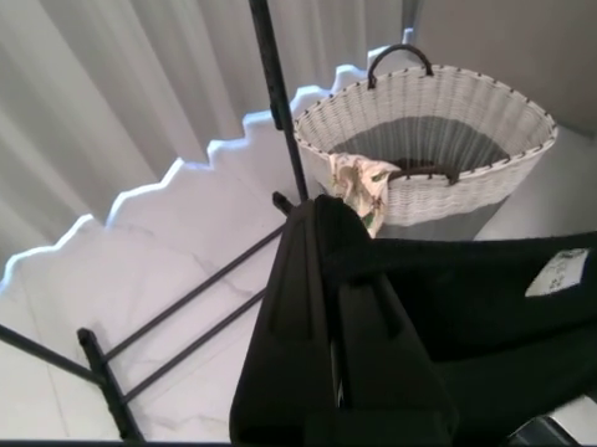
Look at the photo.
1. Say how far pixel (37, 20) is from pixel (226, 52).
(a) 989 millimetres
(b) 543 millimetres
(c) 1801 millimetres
b
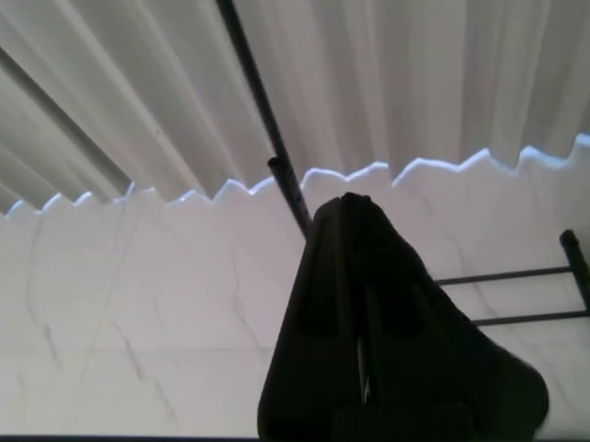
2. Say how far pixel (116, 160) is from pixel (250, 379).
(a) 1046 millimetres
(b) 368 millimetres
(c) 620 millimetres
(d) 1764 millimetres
a
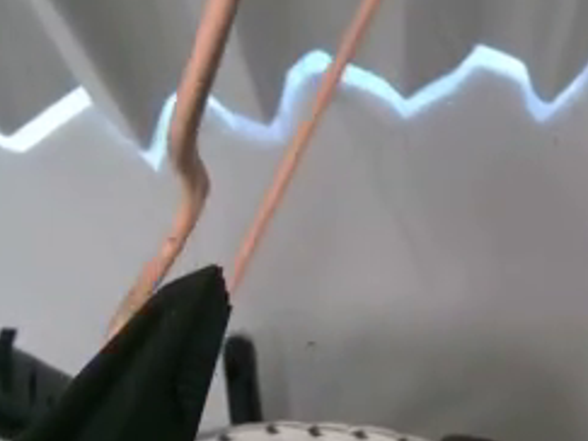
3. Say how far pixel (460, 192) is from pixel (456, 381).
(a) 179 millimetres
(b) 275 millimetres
b
